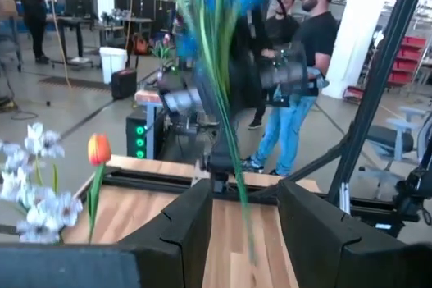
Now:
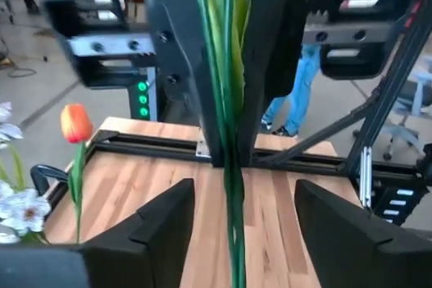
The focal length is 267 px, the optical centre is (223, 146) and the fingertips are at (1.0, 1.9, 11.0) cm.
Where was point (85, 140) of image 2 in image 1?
[106, 163]
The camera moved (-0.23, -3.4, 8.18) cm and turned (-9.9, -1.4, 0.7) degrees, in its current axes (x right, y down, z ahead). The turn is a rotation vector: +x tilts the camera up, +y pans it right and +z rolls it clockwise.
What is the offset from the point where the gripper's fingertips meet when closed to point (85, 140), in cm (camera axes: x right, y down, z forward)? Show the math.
Match in image 1: (106, 163)
Lens distortion: small
Corrected for the turn = (106, 163) rotated by (9.9, 1.4, -0.7) degrees = (113, 118)
Parallax in x = 113 - 85 = 28 px
Pixels from centre = 113 - 223 = -110 px
Depth = (focal length * move right - pixels from centre * move ahead) / parallax = (267 * (-0.23) - (-110) * 8.18) / 28 = (-61.41 - (-899.8)) / 28 = 838.39 / 28 = 29.9 cm
Right of the camera ≈ -15.6 cm
Down from the camera ≈ -0.7 cm
From the fingertips = (right, down, depth) - fingertips = (-15.6, -0.7, 29.9) - (1.0, 1.9, 11.0) = (-16.6, -2.6, 18.9) cm
Between the fingers? no
